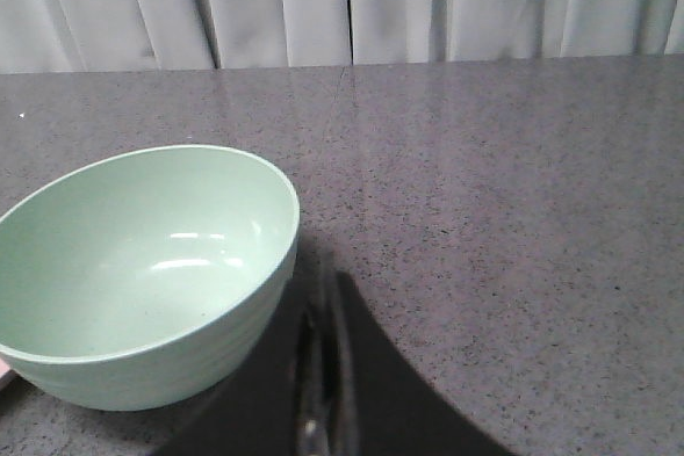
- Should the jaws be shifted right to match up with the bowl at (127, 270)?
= No.
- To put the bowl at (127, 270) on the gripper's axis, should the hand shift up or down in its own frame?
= down
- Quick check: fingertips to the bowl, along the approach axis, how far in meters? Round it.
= 0.27
